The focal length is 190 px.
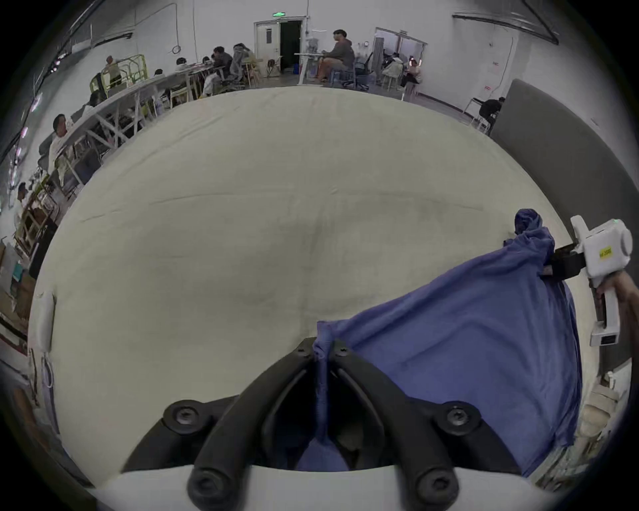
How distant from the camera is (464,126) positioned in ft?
2.14

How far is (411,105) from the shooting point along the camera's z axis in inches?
25.79
